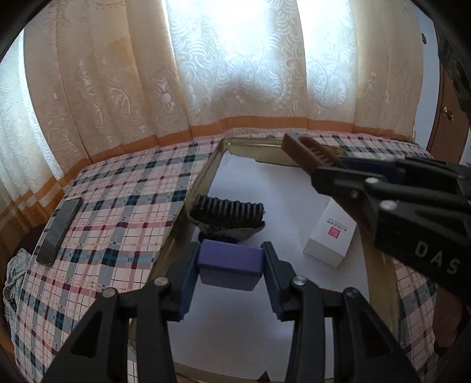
<question>To carry something from the brown comb over to the purple block at (224, 265), which direction in the camera image does the arm travel, right or left?</question>
<answer>left</answer>
<question>Coming at the purple block at (224, 265) from the same side as the brown comb: is that the right or left in the camera image?</question>
<answer>right</answer>
<question>To get the white carton at (329, 241) more centred, should the arm rotate the camera a bit left?</question>
<answer>no</answer>
<question>Taking the top-left corner as the origin, which would have the maximum y pixel coordinate, the purple block at (224, 265) or the brown comb?</question>
<answer>the purple block</answer>
